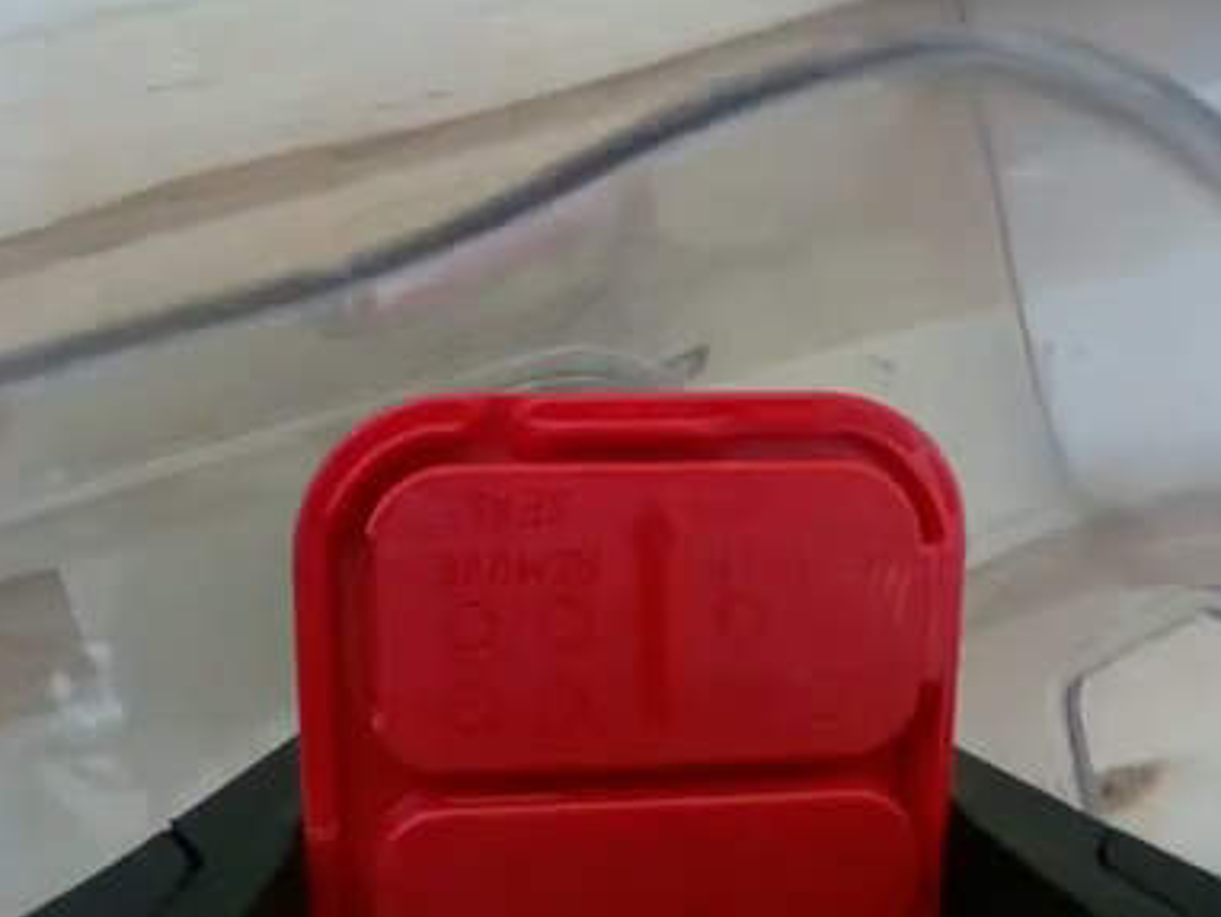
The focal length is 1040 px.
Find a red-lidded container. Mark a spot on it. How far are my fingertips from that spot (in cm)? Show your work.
Where the fingertips would meet: pixel (609, 737), depth ≈ 11.0 cm
Red-lidded container: pixel (624, 739), depth ≈ 7.2 cm
Forward = object depth - fingertip depth = 7.2 - 11.0 = -3.8 cm
Right of the fingertips ≈ -0.2 cm
Down from the fingertips ≈ -0.6 cm
Distance = √(forward² + right² + down²) = √((-3.8)² + (-0.2)² + (-0.6)²) = 3.9 cm
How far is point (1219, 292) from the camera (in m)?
0.178
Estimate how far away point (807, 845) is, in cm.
7.3
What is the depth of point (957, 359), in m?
0.174
